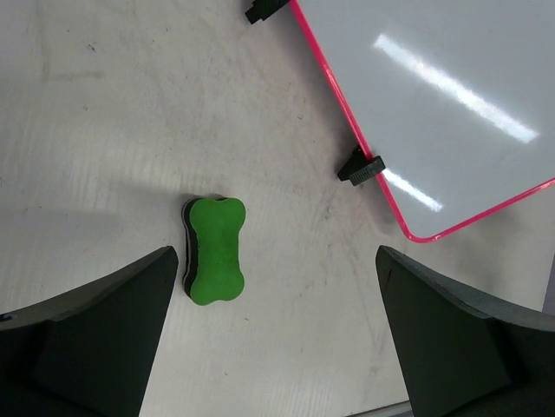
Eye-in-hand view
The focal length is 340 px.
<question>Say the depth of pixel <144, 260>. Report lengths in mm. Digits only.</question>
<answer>124</answer>
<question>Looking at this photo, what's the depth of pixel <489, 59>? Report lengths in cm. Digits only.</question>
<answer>27.1</answer>
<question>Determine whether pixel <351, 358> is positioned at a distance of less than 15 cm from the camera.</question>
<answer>No.</answer>
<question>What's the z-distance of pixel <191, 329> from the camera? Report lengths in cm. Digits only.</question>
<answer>24.6</answer>
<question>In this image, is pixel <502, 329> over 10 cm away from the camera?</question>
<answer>No.</answer>
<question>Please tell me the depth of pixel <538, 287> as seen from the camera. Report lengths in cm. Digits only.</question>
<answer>64.5</answer>
